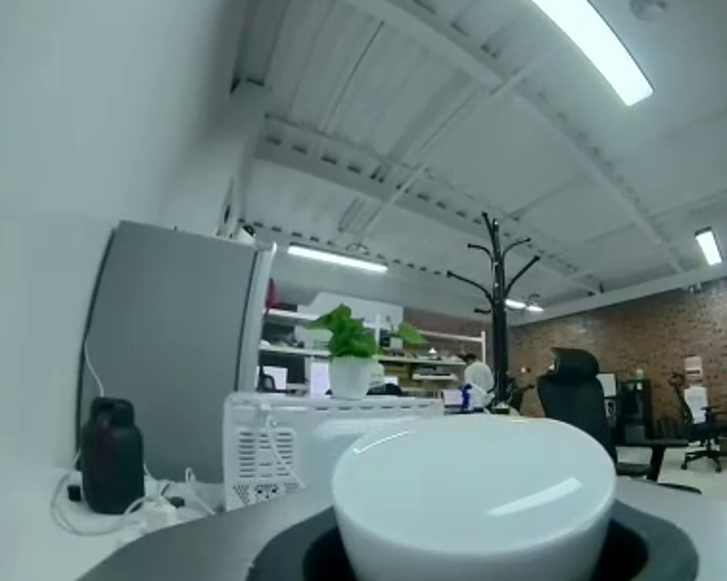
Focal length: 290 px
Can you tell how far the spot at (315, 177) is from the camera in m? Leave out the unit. 2.40
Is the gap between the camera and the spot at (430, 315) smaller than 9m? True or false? true
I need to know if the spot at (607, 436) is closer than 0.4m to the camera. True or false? false
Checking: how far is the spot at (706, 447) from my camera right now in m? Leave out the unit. 1.32
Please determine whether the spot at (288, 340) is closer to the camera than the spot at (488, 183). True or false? false
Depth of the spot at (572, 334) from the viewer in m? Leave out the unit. 3.77
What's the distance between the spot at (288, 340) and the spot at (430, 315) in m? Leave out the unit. 2.02
